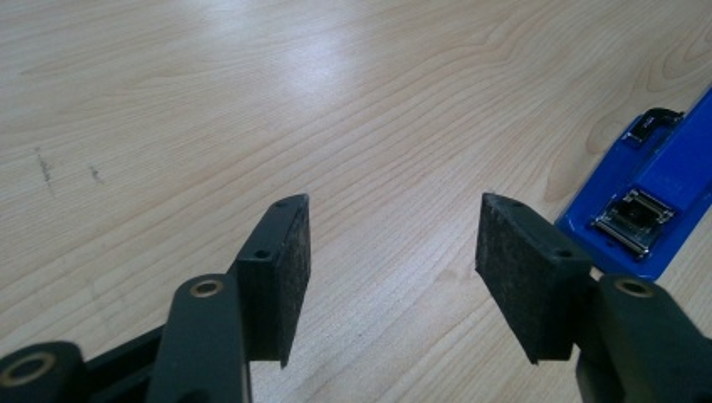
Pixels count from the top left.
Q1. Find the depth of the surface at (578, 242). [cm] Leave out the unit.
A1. 18.0

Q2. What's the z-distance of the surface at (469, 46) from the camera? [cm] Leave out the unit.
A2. 29.0

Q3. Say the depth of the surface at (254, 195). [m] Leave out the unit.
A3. 0.192

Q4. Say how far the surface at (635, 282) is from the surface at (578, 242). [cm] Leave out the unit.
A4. 12.8

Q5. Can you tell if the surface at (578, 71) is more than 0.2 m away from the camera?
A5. Yes.

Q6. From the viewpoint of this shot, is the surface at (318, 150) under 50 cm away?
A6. Yes.

